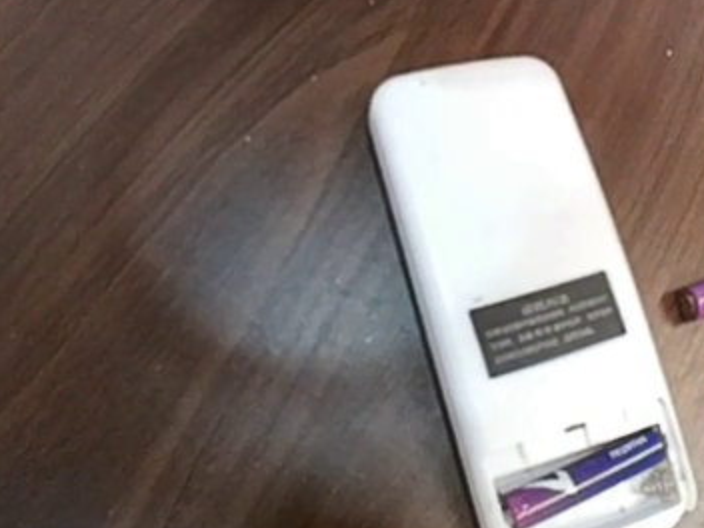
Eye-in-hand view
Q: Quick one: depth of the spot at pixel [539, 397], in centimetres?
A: The camera is 15 centimetres from the spot at pixel [539, 397].
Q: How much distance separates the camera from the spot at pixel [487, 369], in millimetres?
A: 151 millimetres.
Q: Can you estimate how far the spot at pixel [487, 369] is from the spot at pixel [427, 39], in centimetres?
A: roughly 10 centimetres
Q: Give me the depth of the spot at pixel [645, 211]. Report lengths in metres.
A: The depth is 0.18 metres.
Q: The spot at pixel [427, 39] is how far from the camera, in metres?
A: I'd estimate 0.20 metres.
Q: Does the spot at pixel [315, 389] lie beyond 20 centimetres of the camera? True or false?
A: False.
